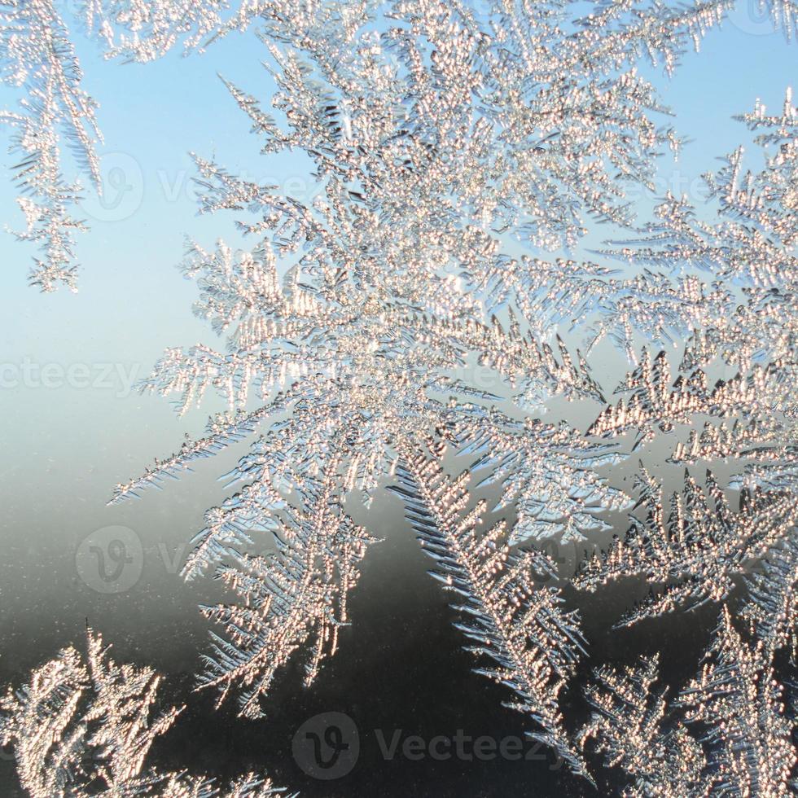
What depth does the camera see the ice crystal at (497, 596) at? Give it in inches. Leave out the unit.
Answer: 2.9
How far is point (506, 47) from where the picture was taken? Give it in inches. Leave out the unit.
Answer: 2.8
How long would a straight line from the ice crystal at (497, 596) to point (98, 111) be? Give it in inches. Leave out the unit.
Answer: 2.3
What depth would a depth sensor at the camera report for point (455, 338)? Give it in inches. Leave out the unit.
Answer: 2.9
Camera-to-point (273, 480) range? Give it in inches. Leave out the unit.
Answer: 2.9
